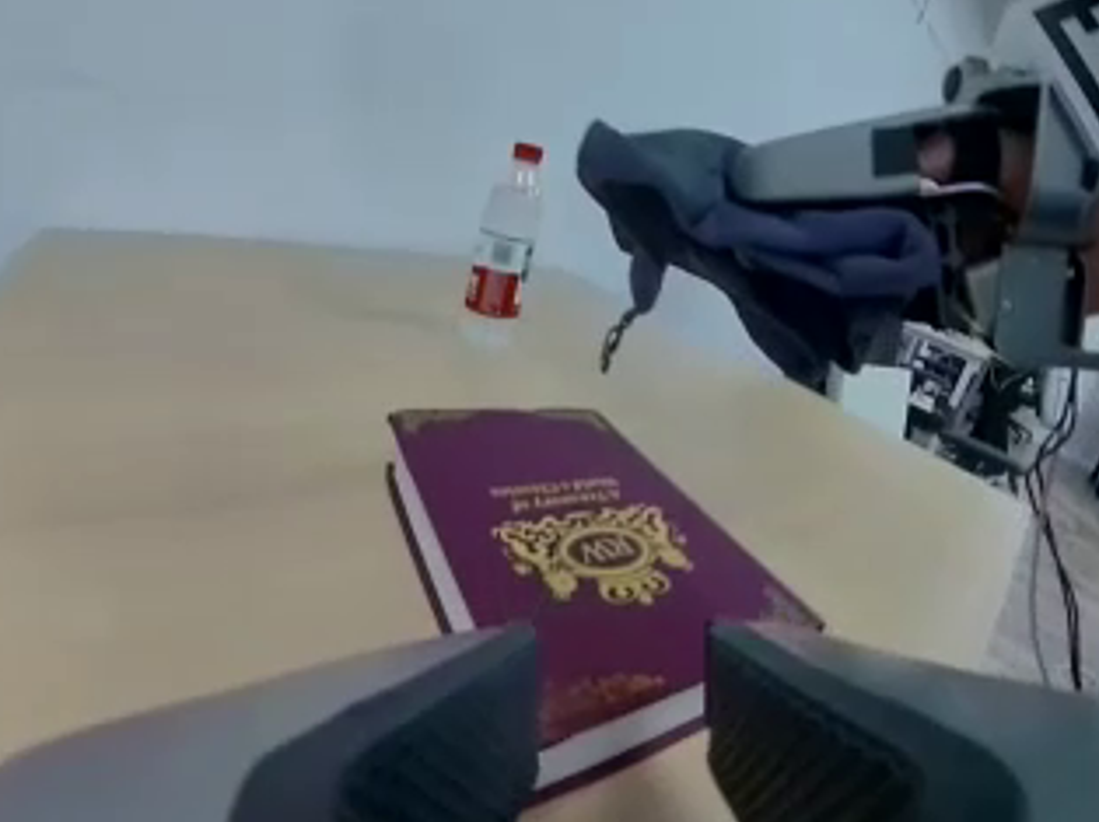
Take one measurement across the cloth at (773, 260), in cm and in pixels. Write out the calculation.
True span ~ 13.8 cm
Edges: (622, 245), (939, 277)
Span in pixels = sqrt((939 - 622)**2 + (277 - 245)**2) = 319 px
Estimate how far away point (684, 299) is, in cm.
164.3
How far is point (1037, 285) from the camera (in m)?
0.17
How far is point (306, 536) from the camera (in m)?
0.25
